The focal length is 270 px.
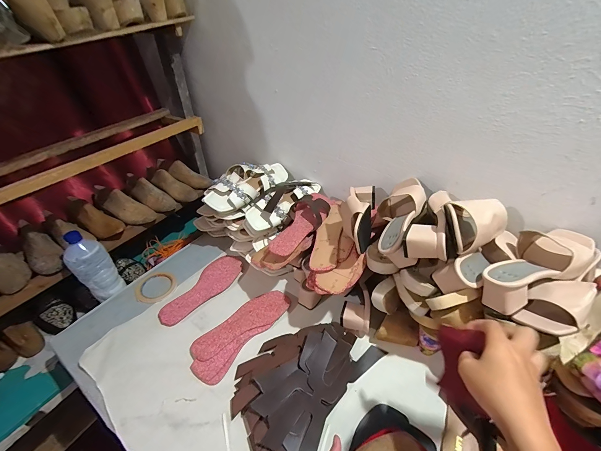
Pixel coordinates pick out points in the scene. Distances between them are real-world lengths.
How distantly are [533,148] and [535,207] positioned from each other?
0.12 metres

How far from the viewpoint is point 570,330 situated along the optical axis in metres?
0.38

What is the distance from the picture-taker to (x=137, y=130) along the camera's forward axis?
0.94m

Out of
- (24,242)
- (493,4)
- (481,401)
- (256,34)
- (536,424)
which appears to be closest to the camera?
(536,424)

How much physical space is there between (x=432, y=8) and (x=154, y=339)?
0.86 meters

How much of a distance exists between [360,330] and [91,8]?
36.52 inches

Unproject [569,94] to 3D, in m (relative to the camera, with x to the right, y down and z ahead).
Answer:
(0.423, -0.206, 0.424)

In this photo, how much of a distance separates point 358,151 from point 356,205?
222mm

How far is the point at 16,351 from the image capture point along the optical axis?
721 mm

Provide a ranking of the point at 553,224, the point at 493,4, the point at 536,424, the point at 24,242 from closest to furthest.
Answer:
the point at 536,424 → the point at 493,4 → the point at 553,224 → the point at 24,242

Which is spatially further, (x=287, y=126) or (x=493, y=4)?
(x=287, y=126)

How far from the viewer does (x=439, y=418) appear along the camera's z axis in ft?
1.64

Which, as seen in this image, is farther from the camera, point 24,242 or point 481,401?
point 24,242

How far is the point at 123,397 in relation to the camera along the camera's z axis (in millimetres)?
528

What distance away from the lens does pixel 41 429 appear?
3.070 feet

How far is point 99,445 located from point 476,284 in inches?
58.64

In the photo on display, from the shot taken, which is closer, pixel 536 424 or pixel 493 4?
pixel 536 424

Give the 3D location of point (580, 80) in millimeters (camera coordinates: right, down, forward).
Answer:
(425, -221, 409)

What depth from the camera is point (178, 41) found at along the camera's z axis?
2.714ft

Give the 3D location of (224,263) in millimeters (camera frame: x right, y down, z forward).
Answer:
(-221, 112, 783)

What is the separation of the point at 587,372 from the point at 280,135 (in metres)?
0.81

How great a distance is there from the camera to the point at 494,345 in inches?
11.25

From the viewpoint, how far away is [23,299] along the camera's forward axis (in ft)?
2.23
